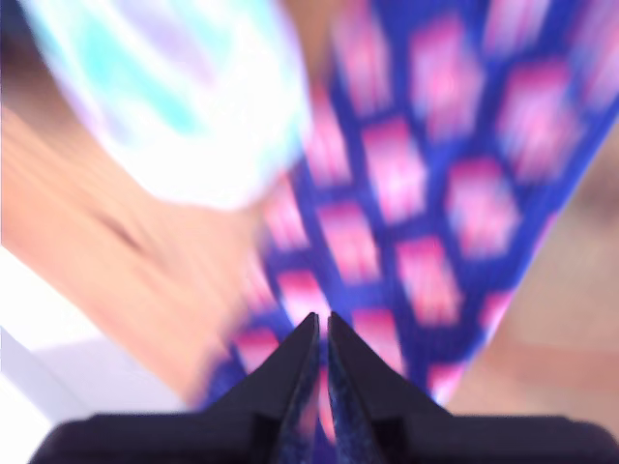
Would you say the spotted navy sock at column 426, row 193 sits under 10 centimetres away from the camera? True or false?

False.

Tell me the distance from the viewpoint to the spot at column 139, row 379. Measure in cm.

Roughly 19.5 centimetres.

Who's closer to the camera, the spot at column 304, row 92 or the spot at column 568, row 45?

The spot at column 568, row 45.

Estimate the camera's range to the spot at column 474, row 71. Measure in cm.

Roughly 13.7 centimetres.

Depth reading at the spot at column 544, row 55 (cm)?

Roughly 13.0 centimetres.

